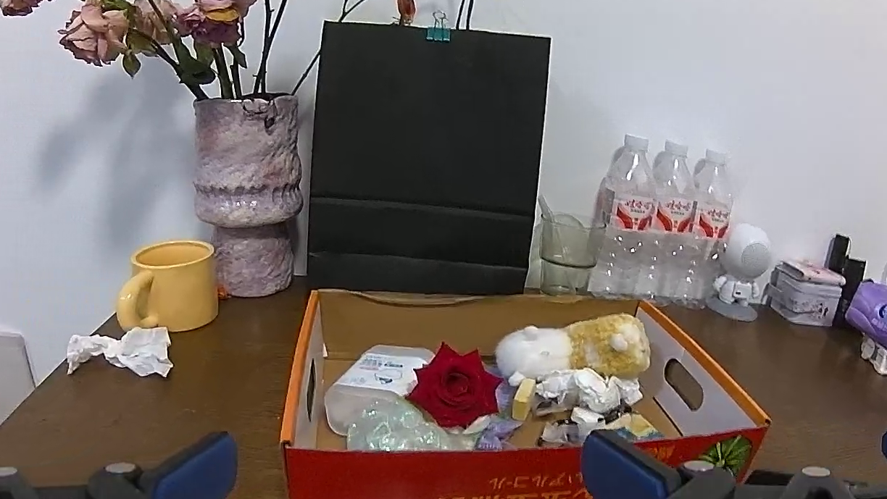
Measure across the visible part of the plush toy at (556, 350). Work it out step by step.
Physical size ≈ 13.3 cm
Edges: (495, 355), (649, 344)
Size in the image = sqrt((649 - 495)^2 + (355 - 344)^2) = 154 px
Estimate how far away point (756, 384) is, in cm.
50.7
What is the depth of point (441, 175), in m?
0.583
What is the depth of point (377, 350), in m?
0.447
